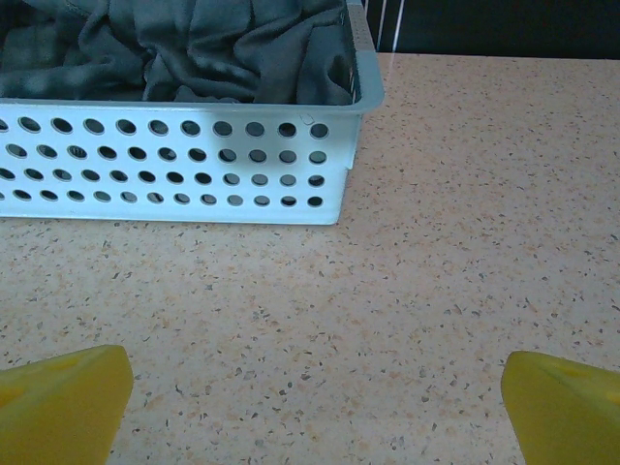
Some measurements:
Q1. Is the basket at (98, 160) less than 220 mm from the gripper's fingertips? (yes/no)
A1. Yes

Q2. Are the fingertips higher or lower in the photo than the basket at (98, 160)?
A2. The fingertips are lower in the photo.

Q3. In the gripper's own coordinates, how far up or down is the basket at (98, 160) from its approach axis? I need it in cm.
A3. Move 2.0 cm up.

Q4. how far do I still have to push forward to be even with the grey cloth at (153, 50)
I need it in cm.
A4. Estimated 21.1 cm.

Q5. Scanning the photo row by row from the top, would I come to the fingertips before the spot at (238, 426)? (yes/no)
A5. Yes.

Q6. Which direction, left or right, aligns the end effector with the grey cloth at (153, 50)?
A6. Pretty sure it's left.

